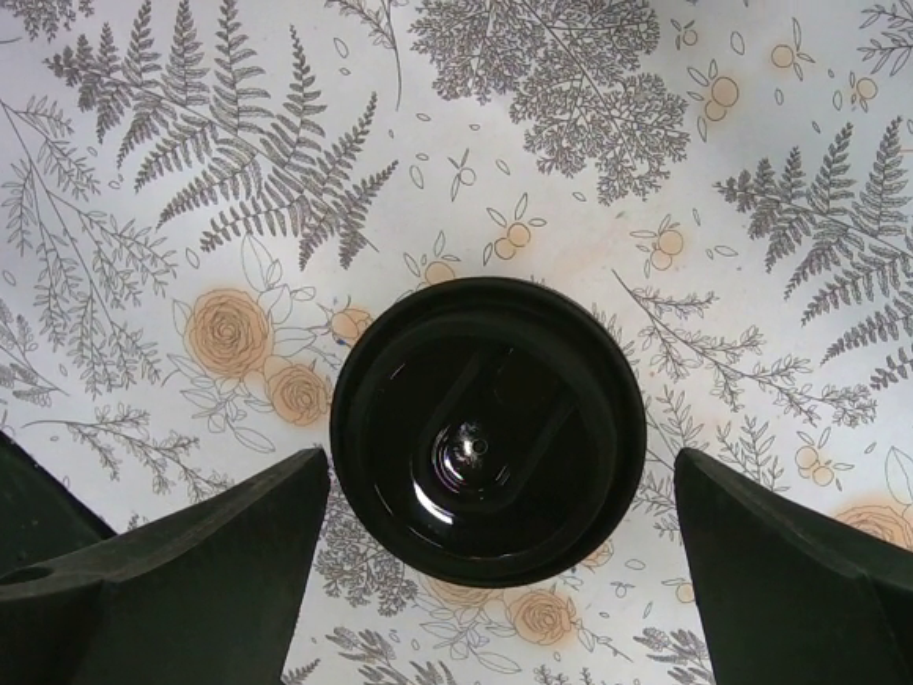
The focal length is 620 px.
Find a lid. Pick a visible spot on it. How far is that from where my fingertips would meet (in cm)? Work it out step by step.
Where the fingertips would meet: pixel (498, 464), depth ≈ 14.9 cm
Lid: pixel (488, 432), depth ≈ 16.3 cm
Ahead = object depth - fingertip depth = 16.3 - 14.9 = 1.4 cm
Right of the fingertips ≈ -0.3 cm
Down from the fingertips ≈ -0.7 cm
Straight-line distance = √(ahead² + right² + down²) = √(1.4² + (-0.3)² + (-0.7)²) = 1.6 cm
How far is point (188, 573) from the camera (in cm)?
8.6
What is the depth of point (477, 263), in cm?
25.6
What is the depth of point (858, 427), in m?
0.251
